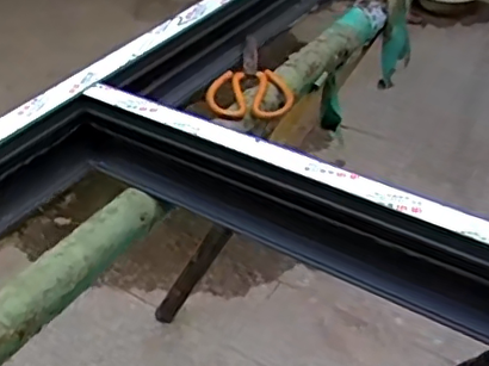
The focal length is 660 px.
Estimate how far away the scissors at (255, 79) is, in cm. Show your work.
Edge pixels: (246, 40), (293, 105)
Real size across the line of sight ≈ 10.3 cm
Size in the image = √((293 - 246)² + (105 - 40)²) = 80 px
Depth = focal length · real size / size in the image = 660 · 10.3 / 80 = 85.0 cm
